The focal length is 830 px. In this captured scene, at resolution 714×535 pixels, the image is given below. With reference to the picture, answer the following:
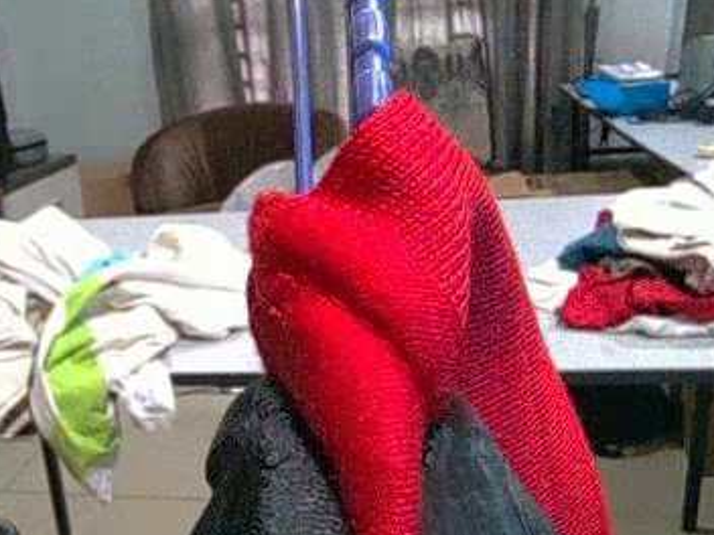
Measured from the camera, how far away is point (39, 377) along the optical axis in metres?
0.797

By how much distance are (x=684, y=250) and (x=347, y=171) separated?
895 mm

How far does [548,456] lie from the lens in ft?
0.367

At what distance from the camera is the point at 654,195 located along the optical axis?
103.9 cm

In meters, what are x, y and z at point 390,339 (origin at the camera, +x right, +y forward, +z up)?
(0.003, 0.072, -0.006)

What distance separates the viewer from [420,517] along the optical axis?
6.4 cm

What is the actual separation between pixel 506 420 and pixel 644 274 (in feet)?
2.899

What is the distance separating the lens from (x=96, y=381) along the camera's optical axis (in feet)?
2.666

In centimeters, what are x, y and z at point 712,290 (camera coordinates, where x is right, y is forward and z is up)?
(36.2, 86.6, -2.6)

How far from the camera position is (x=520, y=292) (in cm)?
10.8

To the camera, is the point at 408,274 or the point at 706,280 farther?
the point at 706,280

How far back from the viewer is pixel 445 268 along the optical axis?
0.076 metres

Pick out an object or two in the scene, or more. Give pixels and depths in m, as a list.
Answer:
- worktop [682, 353]: 0.814 m

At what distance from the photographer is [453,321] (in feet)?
0.246

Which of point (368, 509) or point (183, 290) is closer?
point (368, 509)

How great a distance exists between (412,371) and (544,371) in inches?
1.83

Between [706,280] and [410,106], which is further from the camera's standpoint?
[706,280]
